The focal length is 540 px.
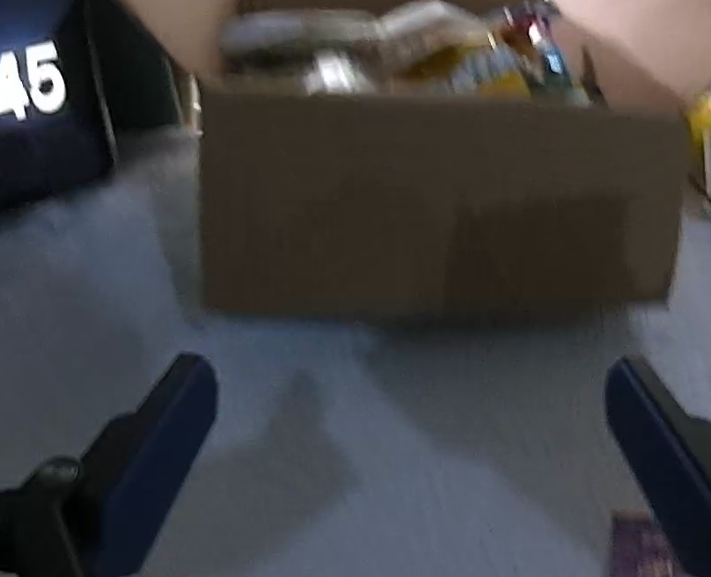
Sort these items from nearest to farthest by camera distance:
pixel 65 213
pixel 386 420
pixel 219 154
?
pixel 219 154 → pixel 386 420 → pixel 65 213

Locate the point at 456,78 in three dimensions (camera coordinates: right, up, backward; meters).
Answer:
(0.063, 0.132, -0.318)

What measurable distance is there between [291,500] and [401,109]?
0.178 m

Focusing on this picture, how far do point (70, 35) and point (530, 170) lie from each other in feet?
1.070

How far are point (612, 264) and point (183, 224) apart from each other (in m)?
0.271

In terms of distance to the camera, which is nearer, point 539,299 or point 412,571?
point 412,571

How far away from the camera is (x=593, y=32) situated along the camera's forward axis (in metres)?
0.348

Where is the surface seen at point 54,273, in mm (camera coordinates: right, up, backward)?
(-191, 4, -304)

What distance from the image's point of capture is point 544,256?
10.38 inches

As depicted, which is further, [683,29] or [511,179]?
[683,29]

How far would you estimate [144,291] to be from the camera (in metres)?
0.303

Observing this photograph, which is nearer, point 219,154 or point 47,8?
point 219,154

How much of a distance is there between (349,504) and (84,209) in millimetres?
273

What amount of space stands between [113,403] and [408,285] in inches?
6.26

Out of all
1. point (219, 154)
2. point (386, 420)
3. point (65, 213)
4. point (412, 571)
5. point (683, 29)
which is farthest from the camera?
point (65, 213)

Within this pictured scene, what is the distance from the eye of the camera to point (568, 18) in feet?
1.245

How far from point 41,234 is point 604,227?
0.356m

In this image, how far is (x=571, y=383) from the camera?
27.4 centimetres

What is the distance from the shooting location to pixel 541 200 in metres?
0.251

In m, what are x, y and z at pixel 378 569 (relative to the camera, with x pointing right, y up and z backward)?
(0.007, -0.117, -0.201)

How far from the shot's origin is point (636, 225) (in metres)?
0.265

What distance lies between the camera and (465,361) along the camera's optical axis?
0.933ft

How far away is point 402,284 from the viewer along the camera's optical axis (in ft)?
0.852
